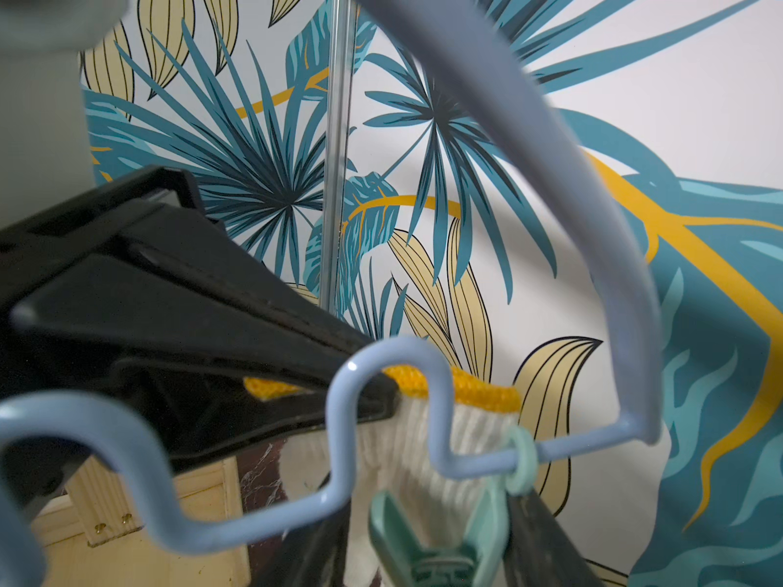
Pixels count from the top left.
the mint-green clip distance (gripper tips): 2.0 centimetres.
